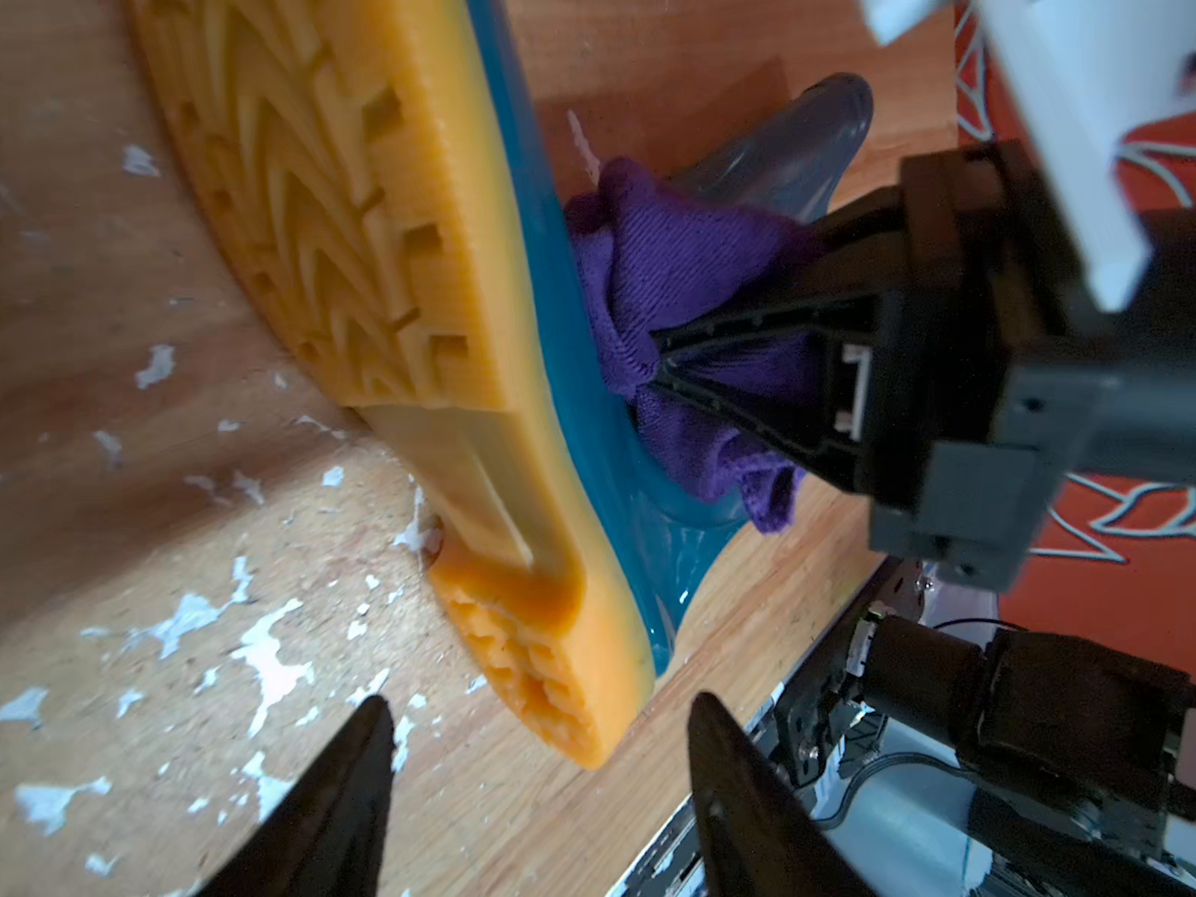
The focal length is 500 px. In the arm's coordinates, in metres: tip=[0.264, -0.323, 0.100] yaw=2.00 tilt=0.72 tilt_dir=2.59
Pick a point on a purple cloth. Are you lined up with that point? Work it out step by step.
Purple cloth: pixel (665, 253)
Where the gripper would land if lowered vertically: (388, 584)
Gap right in the image ≈ 0.056 m
Gap up in the image ≈ 0.092 m
Image right, in the arm's axes = (cos(yaw), sin(yaw)) = (cos(2.00), sin(2.00)) = (-0.416, 0.909)
Image up, in the arm's axes = (-sin(yaw), cos(yaw)) = (-0.909, -0.416)
Move = gap right · image right + gap up · image up = 0.056 · (-0.416, 0.909) + 0.092 · (-0.909, -0.416) = (-0.107, 0.013) m
Goal = tip + move = (0.264, -0.323) + (-0.107, 0.013) = (0.157, -0.310) m
Distance to move = √((-0.107)² + 0.013²) = 0.108 m
Lined up (within 0.02 m)? 0.108 ≥ 0.02, so no
